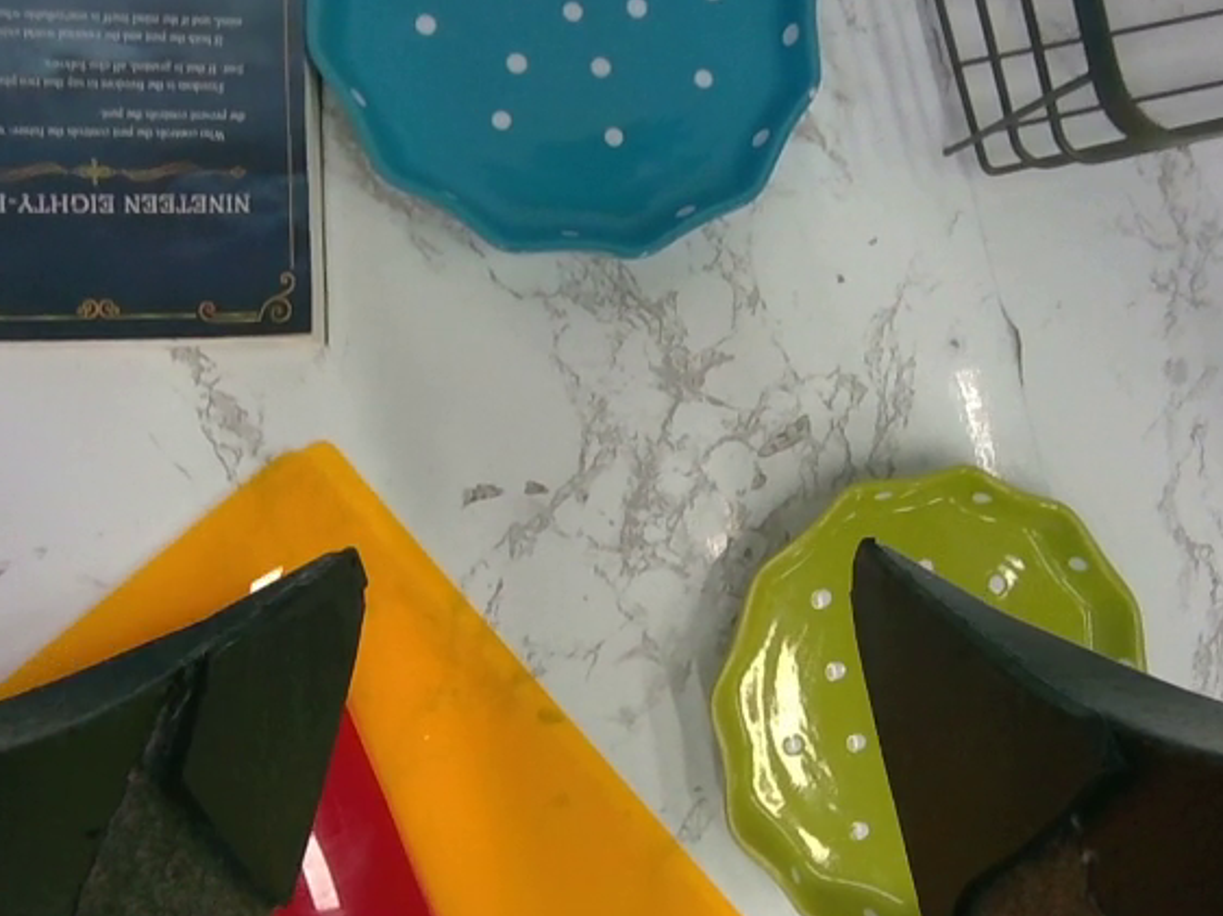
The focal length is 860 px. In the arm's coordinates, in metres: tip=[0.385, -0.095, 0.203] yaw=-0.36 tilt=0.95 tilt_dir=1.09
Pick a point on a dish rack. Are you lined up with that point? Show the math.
Dish rack: at (1091, 48)
Spot straight below the gripper: (530, 537)
Error right in the picture ≈ 0.165 m
Error up in the picture ≈ 0.152 m
Picture right, in the arm's axes = (cos(yaw), sin(yaw)) = (cos(-0.36), sin(-0.36)) = (0.936, -0.352)
Picture up, in the arm's axes = (-sin(yaw), cos(yaw)) = (0.352, 0.936)
Move = error right × picture right + error up × picture up = 0.165 × (0.936, -0.352) + 0.152 × (0.352, 0.936) = (0.208, 0.084) m
Target = tip + move = (0.385, -0.095) + (0.208, 0.084) = (0.593, -0.011) m
Length of the move = √(0.208² + 0.084²) = 0.224 m
Lined up (within 0.02 m)? 0.224 ≥ 0.02, so no
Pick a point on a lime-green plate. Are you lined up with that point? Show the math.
Lime-green plate: at (810, 810)
Spot straight below the gripper: (530, 537)
Error right in the picture ≈ 0.114 m
Error up in the picture ≈ -0.112 m
Picture right, in the arm's axes = (cos(yaw), sin(yaw)) = (cos(-0.36), sin(-0.36)) = (0.936, -0.352)
Picture up, in the arm's axes = (-sin(yaw), cos(yaw)) = (0.352, 0.936)
Move = error right × picture right + error up × picture up = 0.114 × (0.936, -0.352) + (-0.112) × (0.352, 0.936) = (0.067, -0.145) m
Target = tip + move = (0.385, -0.095) + (0.067, -0.145) = (0.452, -0.240) m
Length of the move = √(0.067² + (-0.145)²) = 0.160 m
Lined up (within 0.02 m)? 0.160 ≥ 0.02, so no
